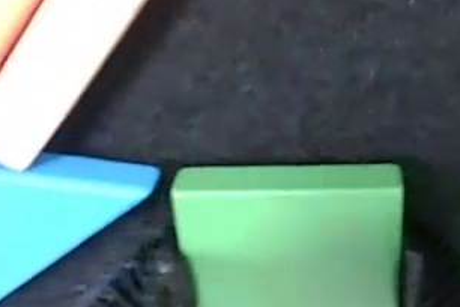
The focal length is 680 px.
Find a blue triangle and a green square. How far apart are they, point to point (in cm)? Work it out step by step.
Blue triangle: at (11, 223), depth ≈ 10.8 cm
Green square: at (286, 232), depth ≈ 10.7 cm
Gap across the image ≈ 4.3 cm
Depth gap = 10.8 - 10.7 = 0.1 cm
Total distance = sqrt(gap across the image^2 + depth gap^2) = sqrt(4.3^2 + 0.1^2) = 4.3 cm
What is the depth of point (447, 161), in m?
0.107
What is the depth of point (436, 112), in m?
0.103
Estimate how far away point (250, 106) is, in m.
0.103
